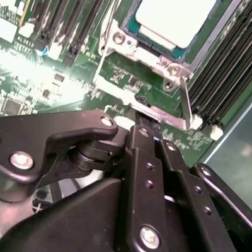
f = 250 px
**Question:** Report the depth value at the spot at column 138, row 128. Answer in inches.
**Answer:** Around 4.9 in.

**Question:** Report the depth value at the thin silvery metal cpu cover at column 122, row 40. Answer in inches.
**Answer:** Around 6.9 in.

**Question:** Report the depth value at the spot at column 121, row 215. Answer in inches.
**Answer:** Around 2.8 in.

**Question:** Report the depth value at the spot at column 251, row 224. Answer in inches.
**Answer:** Around 3.8 in.

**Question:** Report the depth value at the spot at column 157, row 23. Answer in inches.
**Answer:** Around 6.7 in.

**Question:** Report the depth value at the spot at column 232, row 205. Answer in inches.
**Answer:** Around 4.0 in.

